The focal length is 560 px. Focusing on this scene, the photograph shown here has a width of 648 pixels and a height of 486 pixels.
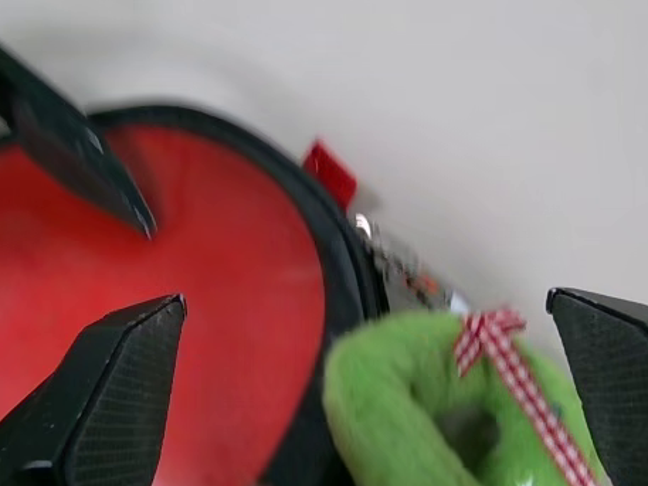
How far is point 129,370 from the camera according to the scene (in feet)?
0.24

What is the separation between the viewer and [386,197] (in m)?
0.19

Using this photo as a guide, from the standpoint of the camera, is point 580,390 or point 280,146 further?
point 280,146

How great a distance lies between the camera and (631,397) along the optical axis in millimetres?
78

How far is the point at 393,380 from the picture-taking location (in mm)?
123

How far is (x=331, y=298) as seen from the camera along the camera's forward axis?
0.515ft

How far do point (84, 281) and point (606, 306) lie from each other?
0.442 feet

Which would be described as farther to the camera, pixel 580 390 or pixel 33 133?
pixel 33 133

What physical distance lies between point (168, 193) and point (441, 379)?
100 mm

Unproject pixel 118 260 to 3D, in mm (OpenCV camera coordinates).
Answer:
(-61, 5, 163)

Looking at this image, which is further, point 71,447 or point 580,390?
point 580,390

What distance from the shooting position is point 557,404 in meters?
0.13

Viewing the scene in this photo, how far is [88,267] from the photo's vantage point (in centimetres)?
16.2

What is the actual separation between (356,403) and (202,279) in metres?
0.06

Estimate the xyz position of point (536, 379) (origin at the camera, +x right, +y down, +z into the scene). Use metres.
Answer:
(0.051, 0.033, 0.135)

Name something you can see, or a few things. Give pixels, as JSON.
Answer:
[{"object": "green fuzzy ring", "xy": [458, 448]}]

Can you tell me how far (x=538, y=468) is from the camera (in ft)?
0.41
